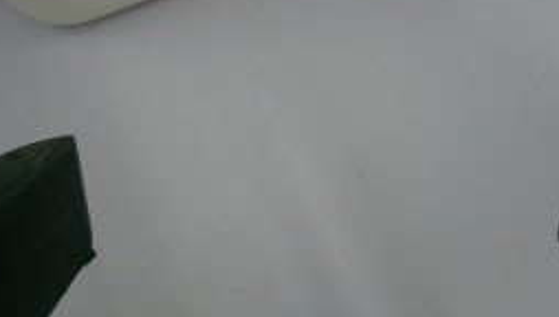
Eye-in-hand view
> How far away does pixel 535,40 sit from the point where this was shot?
0.253m
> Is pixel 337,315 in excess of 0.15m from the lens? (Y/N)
Y
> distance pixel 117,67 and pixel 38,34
0.048m
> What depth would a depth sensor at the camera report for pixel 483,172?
0.227m
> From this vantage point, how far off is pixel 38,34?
0.253m
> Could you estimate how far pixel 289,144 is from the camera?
0.232m
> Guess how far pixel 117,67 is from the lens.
0.246m
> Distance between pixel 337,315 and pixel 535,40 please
0.179m
